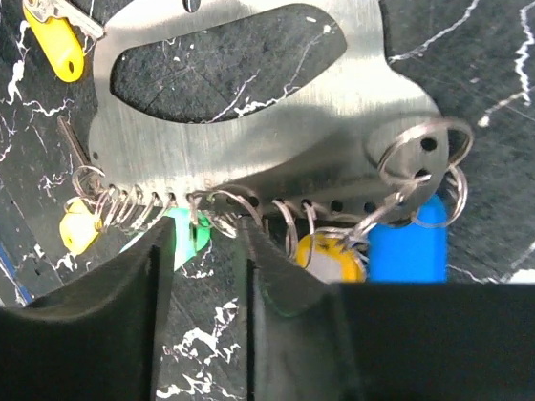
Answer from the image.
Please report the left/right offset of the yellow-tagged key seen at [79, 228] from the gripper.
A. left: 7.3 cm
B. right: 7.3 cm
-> A
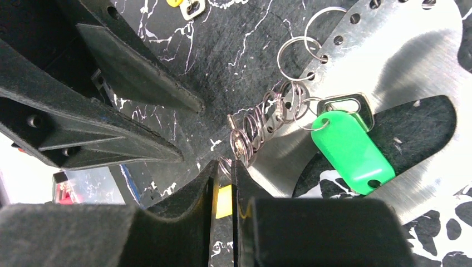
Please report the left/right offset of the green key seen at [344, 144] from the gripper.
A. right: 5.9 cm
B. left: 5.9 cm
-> A
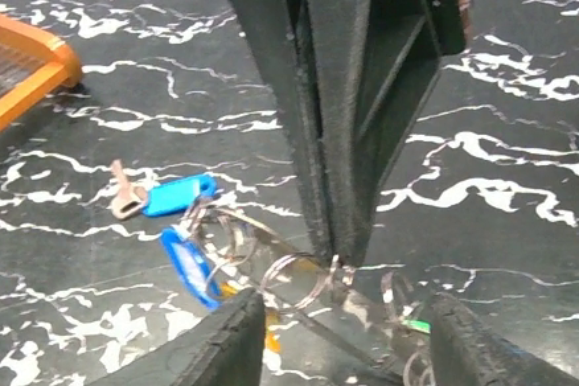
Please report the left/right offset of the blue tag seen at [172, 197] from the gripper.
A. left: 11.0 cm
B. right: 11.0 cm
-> A
